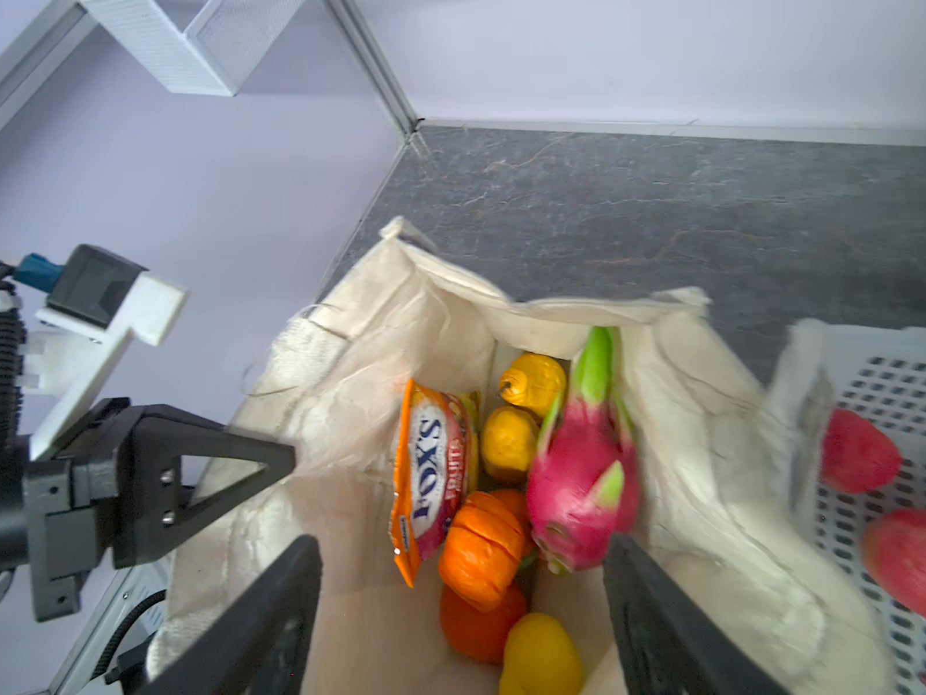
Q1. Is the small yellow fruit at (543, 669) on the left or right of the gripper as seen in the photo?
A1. Right.

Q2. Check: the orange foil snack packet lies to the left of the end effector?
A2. Yes.

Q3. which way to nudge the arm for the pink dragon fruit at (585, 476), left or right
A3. Right.

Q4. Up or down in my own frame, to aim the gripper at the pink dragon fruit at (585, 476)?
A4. Down.

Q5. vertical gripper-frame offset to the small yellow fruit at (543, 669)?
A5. 23.0 cm down.

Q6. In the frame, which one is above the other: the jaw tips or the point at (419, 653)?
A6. The jaw tips.

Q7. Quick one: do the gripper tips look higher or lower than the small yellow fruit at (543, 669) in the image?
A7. Higher.

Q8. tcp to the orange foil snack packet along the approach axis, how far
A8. Approximately 17.8 cm.

